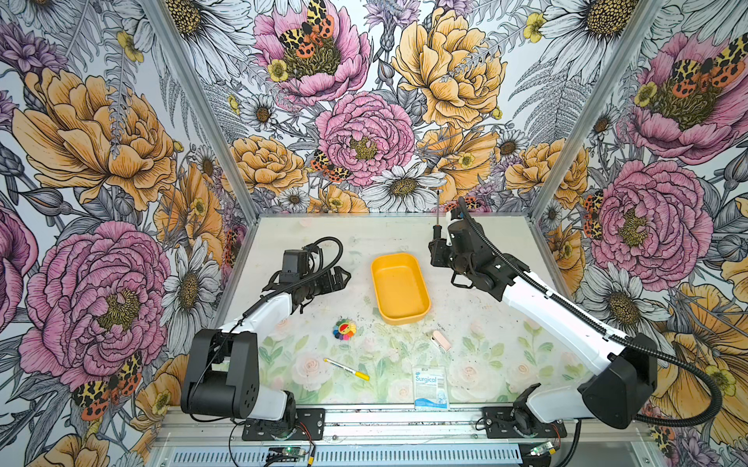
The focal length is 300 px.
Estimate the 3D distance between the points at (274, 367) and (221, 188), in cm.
63.6
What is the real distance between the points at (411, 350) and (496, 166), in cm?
72.9
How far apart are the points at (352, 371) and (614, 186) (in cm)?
92.3
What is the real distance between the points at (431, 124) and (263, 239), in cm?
75.9
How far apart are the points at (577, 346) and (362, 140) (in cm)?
84.7
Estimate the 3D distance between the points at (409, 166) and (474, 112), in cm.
28.0
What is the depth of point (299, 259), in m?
0.733
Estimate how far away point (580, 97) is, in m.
0.913
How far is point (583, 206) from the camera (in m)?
0.989
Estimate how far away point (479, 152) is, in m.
1.050
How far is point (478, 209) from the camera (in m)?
1.276
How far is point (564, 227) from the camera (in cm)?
109.3
